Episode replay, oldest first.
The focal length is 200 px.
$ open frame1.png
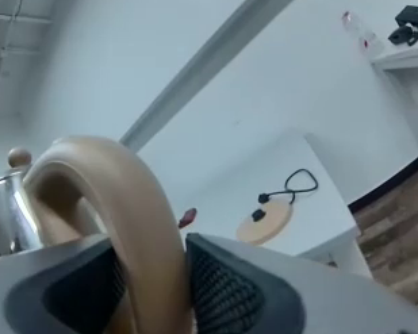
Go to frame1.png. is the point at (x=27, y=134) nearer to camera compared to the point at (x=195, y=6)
No.
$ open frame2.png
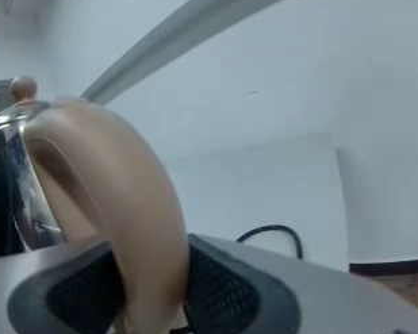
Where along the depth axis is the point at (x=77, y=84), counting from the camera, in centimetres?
141.2 centimeters.
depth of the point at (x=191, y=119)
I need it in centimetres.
111.7 centimeters.
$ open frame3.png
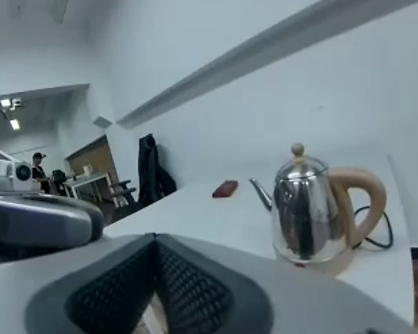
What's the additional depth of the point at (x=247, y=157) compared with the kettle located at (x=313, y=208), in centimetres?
115.4 centimeters.
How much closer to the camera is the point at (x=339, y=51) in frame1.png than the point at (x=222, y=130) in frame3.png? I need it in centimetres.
54.2 centimeters.
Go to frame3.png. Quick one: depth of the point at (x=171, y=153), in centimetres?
200.8 centimeters.
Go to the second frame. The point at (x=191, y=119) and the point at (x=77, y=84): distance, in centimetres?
114.3 centimeters.
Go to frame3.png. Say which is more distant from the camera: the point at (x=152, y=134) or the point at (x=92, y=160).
The point at (x=92, y=160).
